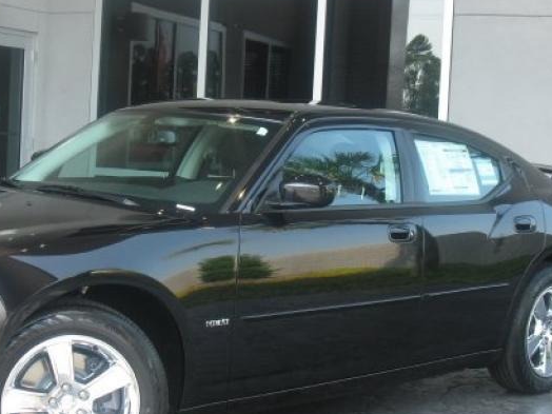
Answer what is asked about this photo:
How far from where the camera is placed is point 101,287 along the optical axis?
4.23m

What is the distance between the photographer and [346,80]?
10448mm

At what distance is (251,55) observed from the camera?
423 inches

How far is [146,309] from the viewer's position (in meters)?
4.39

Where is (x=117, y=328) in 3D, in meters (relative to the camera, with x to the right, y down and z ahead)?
(-0.60, 0.46, 4.17)

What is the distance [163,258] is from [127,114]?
5.37ft

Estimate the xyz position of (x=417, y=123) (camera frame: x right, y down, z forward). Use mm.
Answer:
(718, -424, 5727)

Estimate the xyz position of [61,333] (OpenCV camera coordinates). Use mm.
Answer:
(-786, 464, 4030)

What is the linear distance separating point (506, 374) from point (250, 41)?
539 cm

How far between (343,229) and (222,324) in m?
0.83

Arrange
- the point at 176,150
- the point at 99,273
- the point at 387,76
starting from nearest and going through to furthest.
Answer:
1. the point at 99,273
2. the point at 176,150
3. the point at 387,76

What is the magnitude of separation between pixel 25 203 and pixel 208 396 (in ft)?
3.65

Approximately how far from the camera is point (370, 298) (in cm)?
509

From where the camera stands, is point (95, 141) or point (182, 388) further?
point (95, 141)

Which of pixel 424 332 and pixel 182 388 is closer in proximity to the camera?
pixel 182 388

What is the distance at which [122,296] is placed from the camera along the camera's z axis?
431cm

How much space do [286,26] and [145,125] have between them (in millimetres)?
5316

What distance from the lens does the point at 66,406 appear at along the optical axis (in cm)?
407

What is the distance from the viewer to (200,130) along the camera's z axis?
17.2ft

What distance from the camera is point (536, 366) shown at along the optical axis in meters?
6.39

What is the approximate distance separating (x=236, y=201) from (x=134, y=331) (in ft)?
2.58

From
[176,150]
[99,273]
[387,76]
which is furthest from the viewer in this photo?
[387,76]

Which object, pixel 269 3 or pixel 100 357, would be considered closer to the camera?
pixel 100 357
